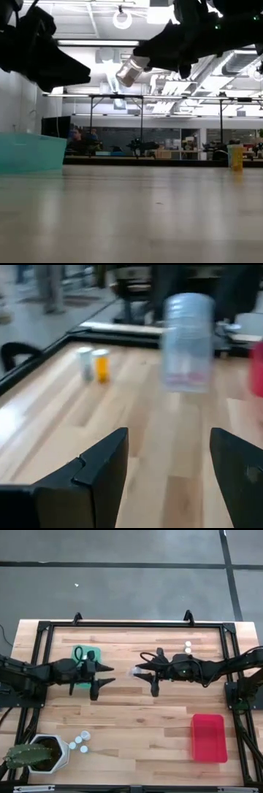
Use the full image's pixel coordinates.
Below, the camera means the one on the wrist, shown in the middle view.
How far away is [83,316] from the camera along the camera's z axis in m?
3.98

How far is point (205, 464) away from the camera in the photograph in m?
0.31

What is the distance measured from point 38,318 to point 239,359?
3953 millimetres

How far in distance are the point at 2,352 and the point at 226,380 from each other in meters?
0.51

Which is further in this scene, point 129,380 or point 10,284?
point 10,284

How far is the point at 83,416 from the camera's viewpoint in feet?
1.32

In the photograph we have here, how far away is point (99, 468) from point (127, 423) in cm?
31.6

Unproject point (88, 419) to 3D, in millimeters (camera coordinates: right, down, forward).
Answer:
(-69, 38, 396)

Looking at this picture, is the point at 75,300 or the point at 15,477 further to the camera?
the point at 75,300

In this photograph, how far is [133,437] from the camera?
35.7cm

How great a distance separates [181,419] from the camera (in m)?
0.39

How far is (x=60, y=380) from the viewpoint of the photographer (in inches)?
19.88

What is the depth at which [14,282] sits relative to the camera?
5.22 meters

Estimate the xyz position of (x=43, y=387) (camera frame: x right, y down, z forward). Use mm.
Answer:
(-174, -18, 486)

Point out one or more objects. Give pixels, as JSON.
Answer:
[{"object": "held bottle", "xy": [188, 342]}]

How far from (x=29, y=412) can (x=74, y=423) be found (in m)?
0.09

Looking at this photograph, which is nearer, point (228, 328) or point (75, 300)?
point (228, 328)

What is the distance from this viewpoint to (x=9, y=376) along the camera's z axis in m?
0.49
